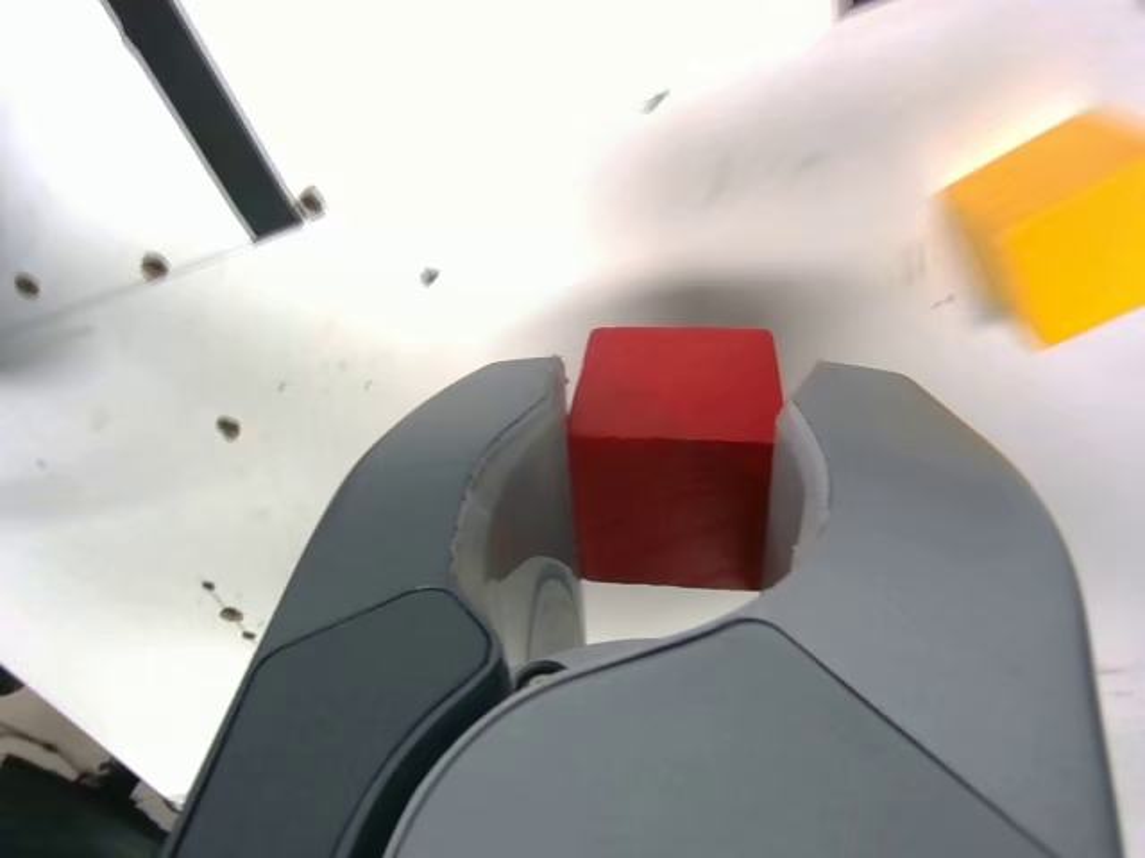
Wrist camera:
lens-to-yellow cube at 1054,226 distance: 7 inches
